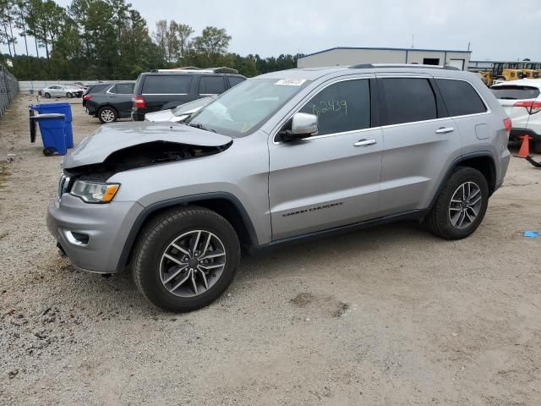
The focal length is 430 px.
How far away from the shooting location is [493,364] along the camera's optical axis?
2.82 metres

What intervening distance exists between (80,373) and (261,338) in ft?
3.92

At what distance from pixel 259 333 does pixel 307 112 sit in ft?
6.10

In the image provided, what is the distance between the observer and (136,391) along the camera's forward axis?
260 cm

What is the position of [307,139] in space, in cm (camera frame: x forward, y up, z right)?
(366, 54, 31)

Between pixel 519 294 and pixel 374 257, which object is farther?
pixel 374 257

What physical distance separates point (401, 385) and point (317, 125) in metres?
2.12

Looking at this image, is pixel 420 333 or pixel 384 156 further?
pixel 384 156

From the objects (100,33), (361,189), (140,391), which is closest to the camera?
(140,391)

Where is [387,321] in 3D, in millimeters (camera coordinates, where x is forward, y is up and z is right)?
(3291, -899, 886)

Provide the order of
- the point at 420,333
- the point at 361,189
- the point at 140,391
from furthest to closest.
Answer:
the point at 361,189 → the point at 420,333 → the point at 140,391

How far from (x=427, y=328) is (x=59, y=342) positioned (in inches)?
104

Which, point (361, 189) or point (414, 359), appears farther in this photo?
point (361, 189)

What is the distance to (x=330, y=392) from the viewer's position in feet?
8.46

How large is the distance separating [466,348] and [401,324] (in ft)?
1.52

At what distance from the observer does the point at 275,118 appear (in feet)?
11.8

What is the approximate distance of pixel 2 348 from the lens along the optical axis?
2.94 m

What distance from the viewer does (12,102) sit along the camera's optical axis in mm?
30703

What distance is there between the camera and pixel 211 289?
11.3ft

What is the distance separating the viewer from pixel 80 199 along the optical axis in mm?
3127

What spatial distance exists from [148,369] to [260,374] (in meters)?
0.72

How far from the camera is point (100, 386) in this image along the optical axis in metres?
2.63

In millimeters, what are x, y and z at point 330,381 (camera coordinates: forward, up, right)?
(2678, -1095, 367)
